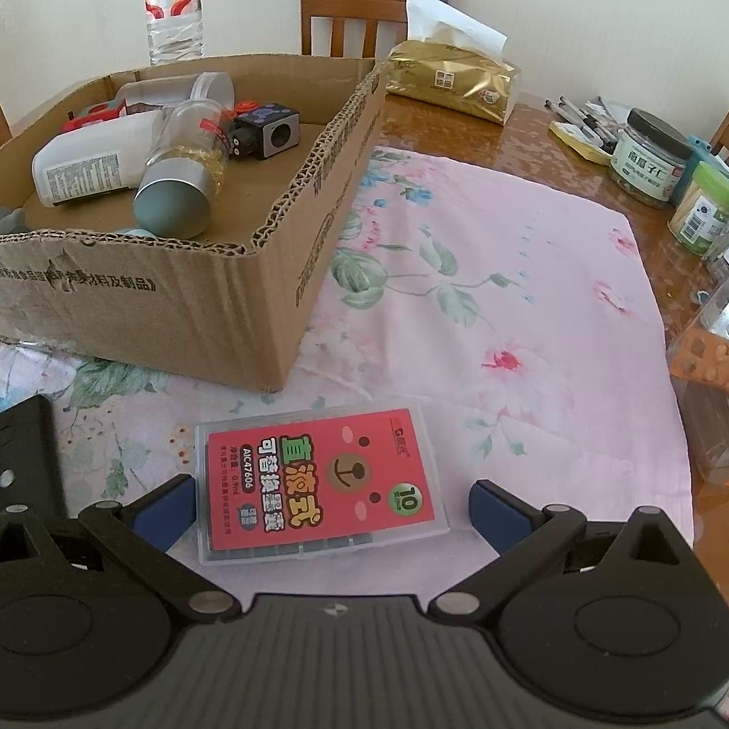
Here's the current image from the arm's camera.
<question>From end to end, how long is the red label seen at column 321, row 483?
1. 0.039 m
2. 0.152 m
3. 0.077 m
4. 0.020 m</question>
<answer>3</answer>
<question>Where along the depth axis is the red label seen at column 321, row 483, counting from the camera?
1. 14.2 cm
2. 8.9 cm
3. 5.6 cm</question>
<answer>1</answer>
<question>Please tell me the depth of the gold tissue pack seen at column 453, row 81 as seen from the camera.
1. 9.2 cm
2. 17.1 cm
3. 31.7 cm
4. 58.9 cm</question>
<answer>3</answer>
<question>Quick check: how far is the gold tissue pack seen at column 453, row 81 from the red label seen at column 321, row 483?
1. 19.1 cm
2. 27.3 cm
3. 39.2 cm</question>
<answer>3</answer>
